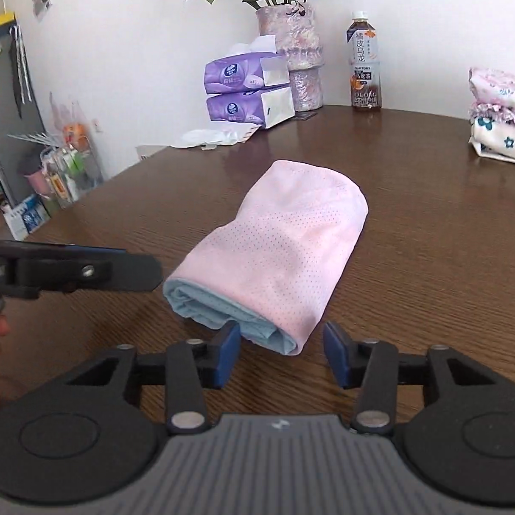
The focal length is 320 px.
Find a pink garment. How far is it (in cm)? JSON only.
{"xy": [278, 261], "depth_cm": 17.2}
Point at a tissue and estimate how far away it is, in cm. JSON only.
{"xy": [266, 107], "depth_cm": 51.5}
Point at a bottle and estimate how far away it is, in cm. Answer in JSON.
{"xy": [365, 77], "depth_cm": 53.8}
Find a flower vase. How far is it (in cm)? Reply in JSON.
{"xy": [290, 21], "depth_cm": 50.3}
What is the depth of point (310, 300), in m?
0.161
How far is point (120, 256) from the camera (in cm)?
15.1
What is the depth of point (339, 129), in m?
0.498
